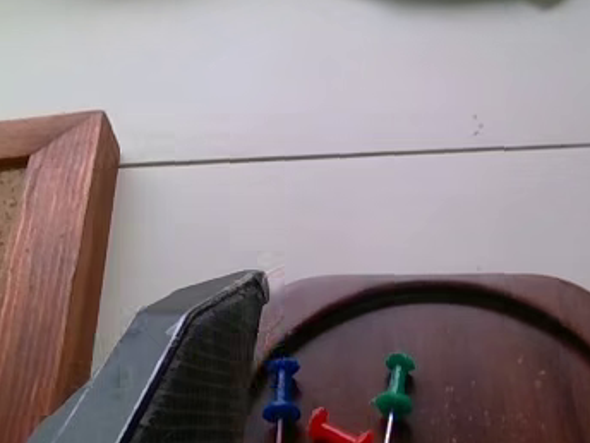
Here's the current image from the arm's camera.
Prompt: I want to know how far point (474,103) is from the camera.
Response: 9.2 inches

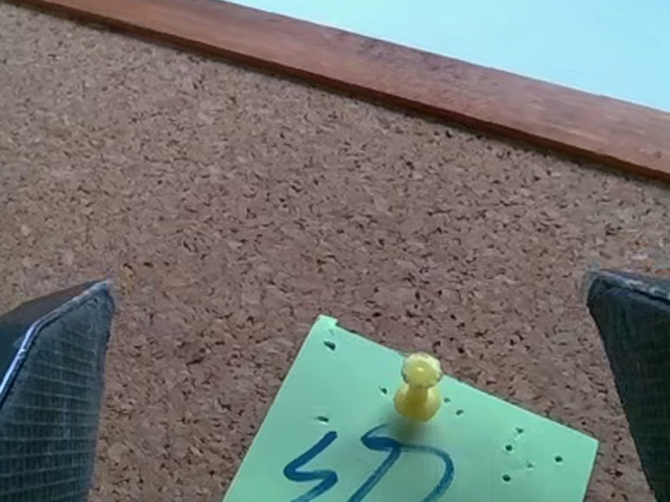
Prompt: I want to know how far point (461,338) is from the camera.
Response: 5.2 inches

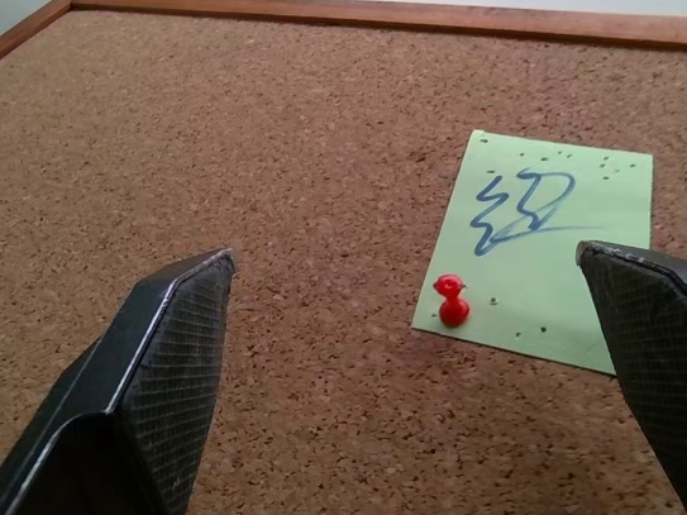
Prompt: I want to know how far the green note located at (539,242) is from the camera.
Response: 5.3 inches

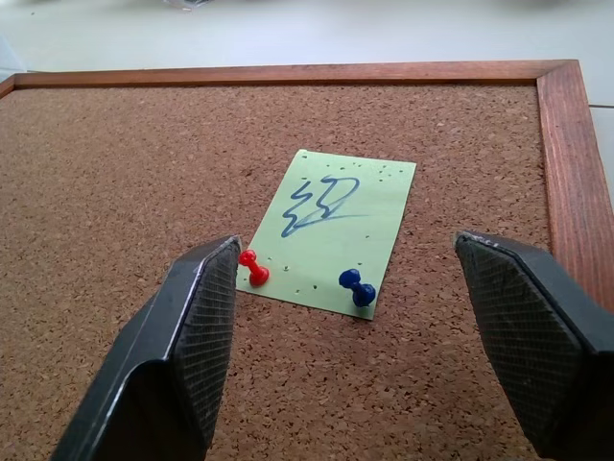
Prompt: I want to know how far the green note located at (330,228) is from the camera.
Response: 5.7 inches

